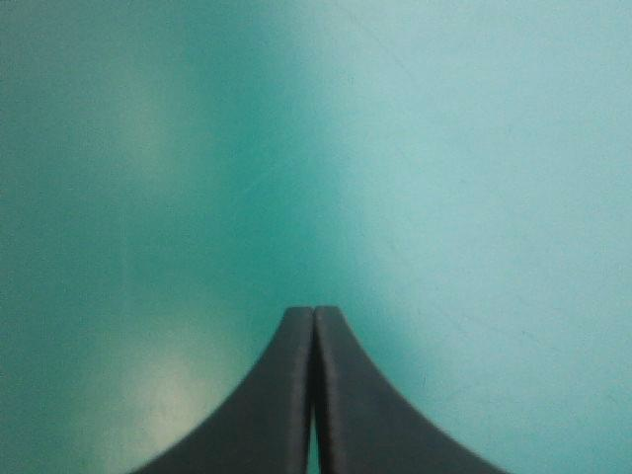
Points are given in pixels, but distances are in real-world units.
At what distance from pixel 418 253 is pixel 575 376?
121mm

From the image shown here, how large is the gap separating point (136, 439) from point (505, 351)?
25.1cm

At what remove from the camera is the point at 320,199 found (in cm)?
35.3

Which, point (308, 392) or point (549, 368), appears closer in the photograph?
point (308, 392)

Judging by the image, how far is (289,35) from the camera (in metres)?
0.385

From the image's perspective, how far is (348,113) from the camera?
1.197 ft

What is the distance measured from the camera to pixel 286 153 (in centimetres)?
36.4

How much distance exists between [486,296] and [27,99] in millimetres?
386

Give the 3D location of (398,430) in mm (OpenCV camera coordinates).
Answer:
(12, 30, 68)

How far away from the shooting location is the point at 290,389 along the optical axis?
0.080m

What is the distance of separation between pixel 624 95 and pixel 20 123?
0.455 meters

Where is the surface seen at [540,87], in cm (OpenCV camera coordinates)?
(16.2, -8.9, 35.0)

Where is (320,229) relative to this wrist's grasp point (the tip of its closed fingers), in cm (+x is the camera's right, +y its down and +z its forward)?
(0.4, -1.9, 22.8)

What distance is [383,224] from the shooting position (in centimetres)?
34.4

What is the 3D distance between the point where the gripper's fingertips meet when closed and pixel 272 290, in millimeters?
227

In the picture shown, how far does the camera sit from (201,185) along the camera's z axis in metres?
0.367

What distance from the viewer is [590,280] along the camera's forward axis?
0.319 m

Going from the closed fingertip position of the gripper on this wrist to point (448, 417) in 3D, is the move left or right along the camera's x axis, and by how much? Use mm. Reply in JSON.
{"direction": "right", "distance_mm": 85}

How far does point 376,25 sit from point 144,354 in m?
0.297

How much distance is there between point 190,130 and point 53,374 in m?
0.201

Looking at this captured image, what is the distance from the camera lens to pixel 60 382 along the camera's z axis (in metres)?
0.348

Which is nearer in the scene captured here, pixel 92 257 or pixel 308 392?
pixel 308 392

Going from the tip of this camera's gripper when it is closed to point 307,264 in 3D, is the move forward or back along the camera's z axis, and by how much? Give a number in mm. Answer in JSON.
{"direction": "forward", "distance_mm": 224}

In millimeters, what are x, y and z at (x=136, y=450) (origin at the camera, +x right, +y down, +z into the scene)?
(-118, 160, 331)
